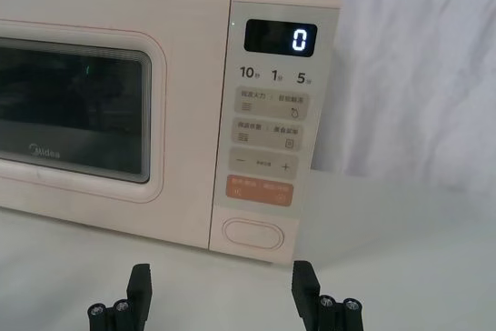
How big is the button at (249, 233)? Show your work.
Real size ≈ 5.6 cm
Opposite edges: (222, 229), (282, 239)
Apparent size = √((282 - 222)² + (239 - 229)²) = 61 px
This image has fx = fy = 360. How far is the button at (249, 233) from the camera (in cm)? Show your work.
Distance = focal length · real size / apparent size = 360 · 5.6 / 61 = 33.0 cm
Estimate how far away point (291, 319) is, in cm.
30.0
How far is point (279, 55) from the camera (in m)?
0.272
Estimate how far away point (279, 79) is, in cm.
27.9
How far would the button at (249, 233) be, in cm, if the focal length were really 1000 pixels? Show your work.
Distance = focal length · real size / apparent size = 1000 · 5.6 / 61 = 91.8 cm
